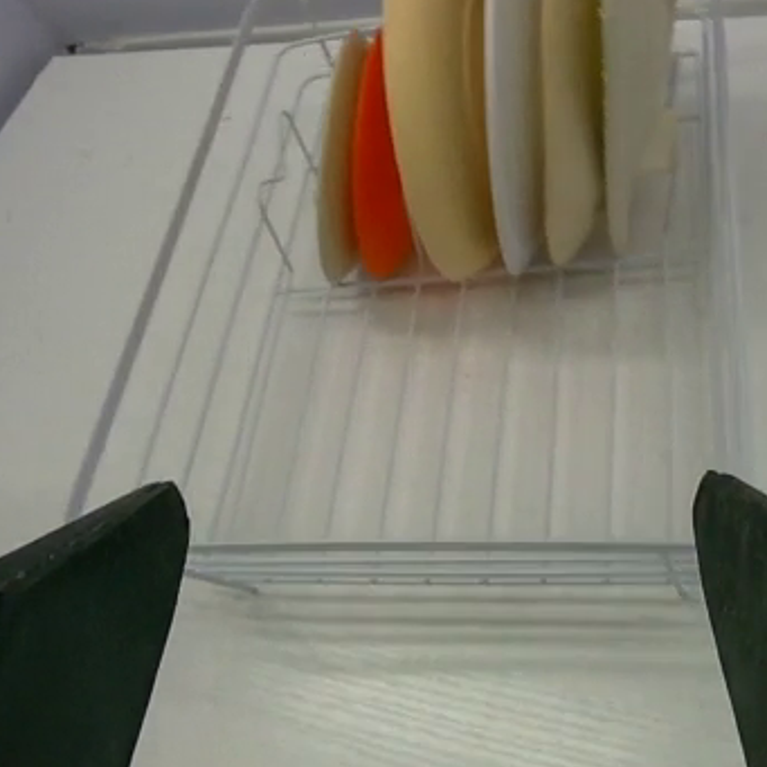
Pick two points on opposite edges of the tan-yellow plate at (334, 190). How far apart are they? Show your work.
Real span ≈ 13.5 cm
Edge pixels: (334, 282), (345, 39)
Span in pixels = √((345 - 334)² + (282 - 39)²) = 243 px
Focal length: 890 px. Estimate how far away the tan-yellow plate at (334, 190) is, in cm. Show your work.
Depth = focal length × real span / span in pixels = 890 × 13.5 / 243 = 49.4 cm
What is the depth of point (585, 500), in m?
0.453
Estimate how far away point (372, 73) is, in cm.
46.0
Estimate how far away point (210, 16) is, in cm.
80.3
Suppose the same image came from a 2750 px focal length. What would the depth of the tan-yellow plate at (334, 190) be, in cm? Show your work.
Depth = focal length × real span / span in pixels = 2750 × 13.5 / 243 = 152.8 cm
